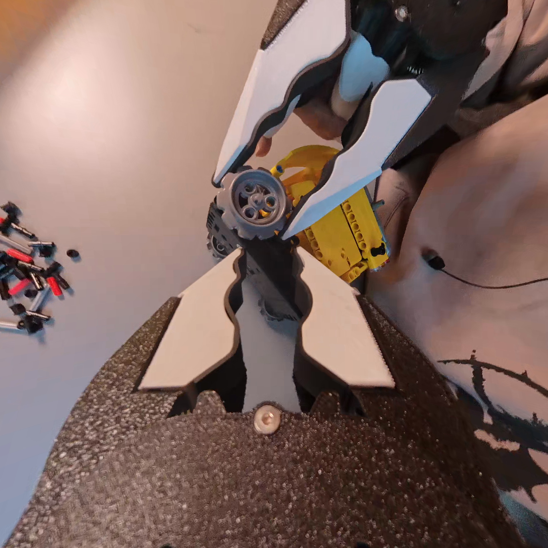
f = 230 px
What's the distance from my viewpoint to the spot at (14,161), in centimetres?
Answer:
About 20 centimeters from the camera.
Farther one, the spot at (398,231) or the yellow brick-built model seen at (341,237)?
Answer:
The spot at (398,231) is farther.
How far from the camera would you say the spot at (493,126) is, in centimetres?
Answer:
I'd say 22 centimeters.
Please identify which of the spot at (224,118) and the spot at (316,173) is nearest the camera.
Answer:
Should be the spot at (316,173).
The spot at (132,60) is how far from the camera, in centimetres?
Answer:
It's 23 centimeters away.
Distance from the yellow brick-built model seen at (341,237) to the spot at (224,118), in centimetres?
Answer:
Estimated: 20 centimeters.
